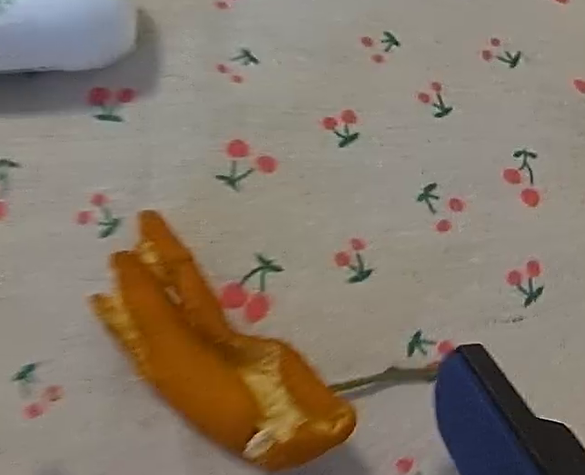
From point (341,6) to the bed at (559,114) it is 7.8 cm.
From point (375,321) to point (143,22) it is 11.4 cm.
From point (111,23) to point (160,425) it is 10.6 cm.
